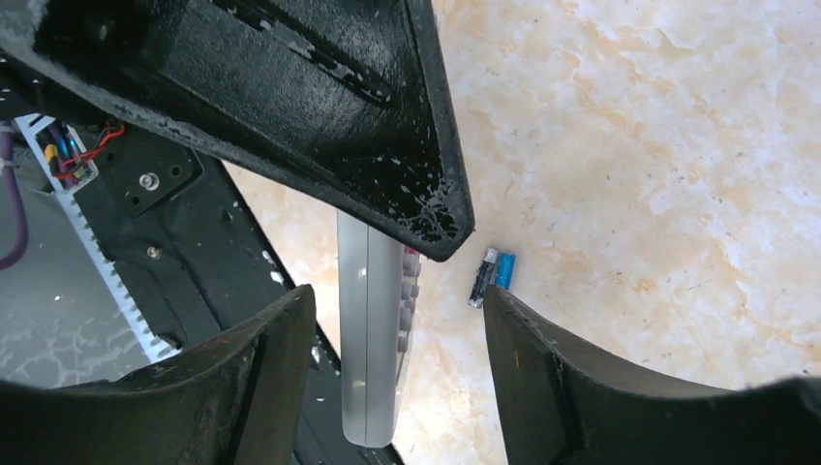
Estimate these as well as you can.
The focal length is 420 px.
remaining end effector advance to the blue battery (cm)? Reply in plain English.
=> Looks like 8.4 cm.
What lateral offset separates the white remote control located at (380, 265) from the gripper's fingertips (cm)? Reply in plain English.
=> 0.3 cm left, approximately.
How far should the hand move laterally to line up with the blue battery (cm)? Reply in plain English.
=> Should be 6.8 cm right.
